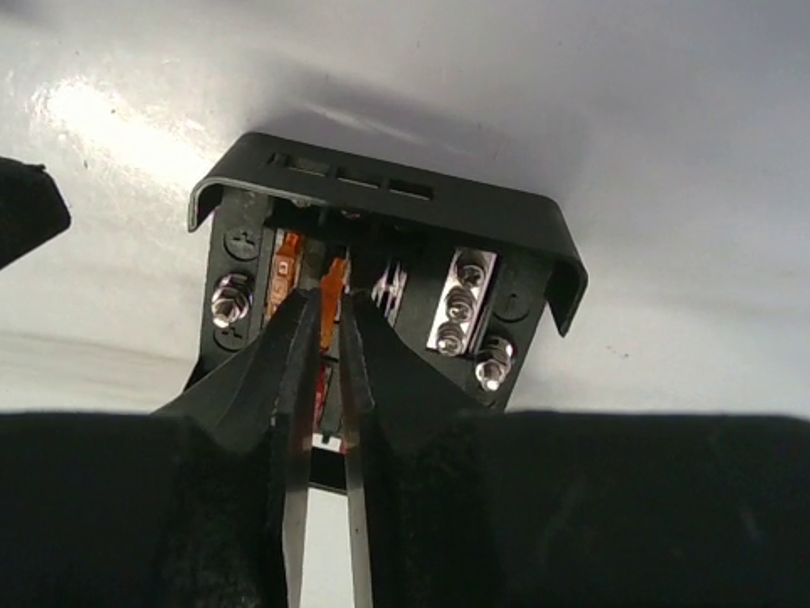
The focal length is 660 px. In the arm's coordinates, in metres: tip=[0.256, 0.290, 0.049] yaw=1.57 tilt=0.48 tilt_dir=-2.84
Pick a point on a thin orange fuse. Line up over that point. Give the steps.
Thin orange fuse: pixel (335, 281)
Spot straight below the gripper: (319, 295)
Offset right in the picture ≈ 0.003 m
Offset up in the picture ≈ 0.004 m
Picture right, in the arm's axes = (cos(yaw), sin(yaw)) = (cos(1.57), sin(1.57)) = (0.001, 1.000)
Picture up, in the arm's axes = (-sin(yaw), cos(yaw)) = (-1.000, 0.001)
Move = offset right × picture right + offset up × picture up = 0.003 × (0.001, 1.000) + 0.004 × (-1.000, 0.001) = (-0.004, 0.003) m
New position = tip + move = (0.256, 0.290) + (-0.004, 0.003) = (0.252, 0.293) m
Distance to move = √((-0.004)² + 0.003²) = 0.005 m
Lined up already (within 0.02 m)? 0.005 < 0.02, so yes
